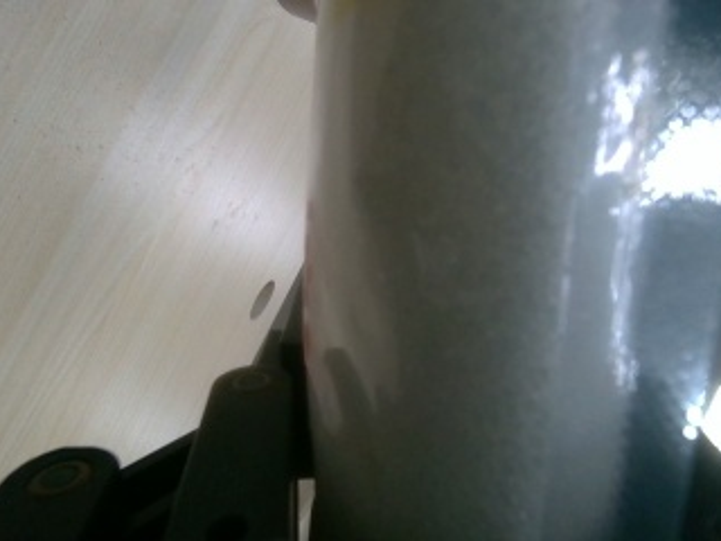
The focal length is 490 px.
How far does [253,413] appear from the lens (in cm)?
7.1

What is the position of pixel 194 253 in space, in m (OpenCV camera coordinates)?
(-0.124, -0.013, 0.367)

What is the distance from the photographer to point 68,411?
306 mm

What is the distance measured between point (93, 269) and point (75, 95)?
99 millimetres

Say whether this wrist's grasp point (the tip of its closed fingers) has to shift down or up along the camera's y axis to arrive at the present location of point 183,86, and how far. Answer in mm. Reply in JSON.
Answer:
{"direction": "up", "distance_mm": 107}

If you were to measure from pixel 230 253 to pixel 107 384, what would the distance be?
0.475 feet

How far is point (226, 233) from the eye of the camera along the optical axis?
400 mm

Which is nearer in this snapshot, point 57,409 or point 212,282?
point 57,409

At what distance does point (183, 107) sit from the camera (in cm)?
27.6

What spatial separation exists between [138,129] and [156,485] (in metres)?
0.224

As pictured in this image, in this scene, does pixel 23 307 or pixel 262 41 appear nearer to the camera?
pixel 23 307

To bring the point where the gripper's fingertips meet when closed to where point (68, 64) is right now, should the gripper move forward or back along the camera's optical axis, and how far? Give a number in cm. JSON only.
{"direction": "forward", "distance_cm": 8.3}

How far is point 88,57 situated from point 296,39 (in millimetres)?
190

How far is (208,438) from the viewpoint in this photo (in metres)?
0.065

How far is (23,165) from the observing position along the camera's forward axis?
0.197m

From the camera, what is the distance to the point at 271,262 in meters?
0.541

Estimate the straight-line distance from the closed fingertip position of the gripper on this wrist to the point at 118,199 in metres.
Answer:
0.207

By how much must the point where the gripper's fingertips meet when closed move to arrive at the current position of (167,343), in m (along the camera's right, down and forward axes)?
(-0.163, 0.052, 0.279)

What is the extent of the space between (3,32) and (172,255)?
186mm

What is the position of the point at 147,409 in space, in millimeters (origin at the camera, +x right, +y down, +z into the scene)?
(-179, 117, 412)

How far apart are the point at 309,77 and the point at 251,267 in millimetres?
189

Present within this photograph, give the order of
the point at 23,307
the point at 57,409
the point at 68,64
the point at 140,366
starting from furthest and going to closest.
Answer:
the point at 140,366
the point at 57,409
the point at 23,307
the point at 68,64

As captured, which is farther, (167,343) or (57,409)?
(167,343)

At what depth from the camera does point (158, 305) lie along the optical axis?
1.155ft

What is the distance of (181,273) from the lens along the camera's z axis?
1.188ft

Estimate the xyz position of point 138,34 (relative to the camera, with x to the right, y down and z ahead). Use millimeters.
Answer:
(-101, -107, 221)

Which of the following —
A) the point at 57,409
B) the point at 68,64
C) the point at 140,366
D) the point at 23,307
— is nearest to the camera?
the point at 68,64
